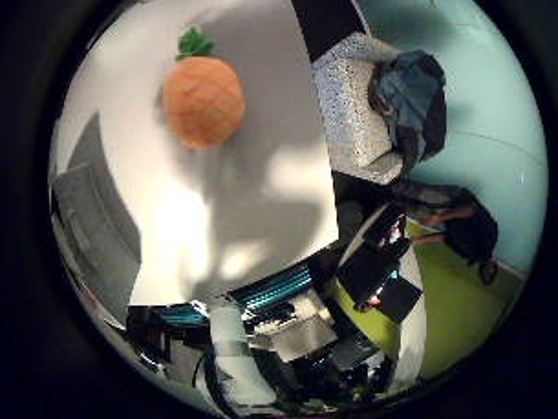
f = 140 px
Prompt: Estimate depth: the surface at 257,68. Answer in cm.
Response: Around 13.0 cm.

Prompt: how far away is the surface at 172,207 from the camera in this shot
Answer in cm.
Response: Around 18.3 cm.

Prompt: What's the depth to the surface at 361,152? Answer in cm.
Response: Around 62.0 cm.

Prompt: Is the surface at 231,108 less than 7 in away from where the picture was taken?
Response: Yes.

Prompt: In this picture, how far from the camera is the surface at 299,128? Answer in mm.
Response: Around 190 mm.

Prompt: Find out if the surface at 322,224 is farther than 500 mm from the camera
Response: No.

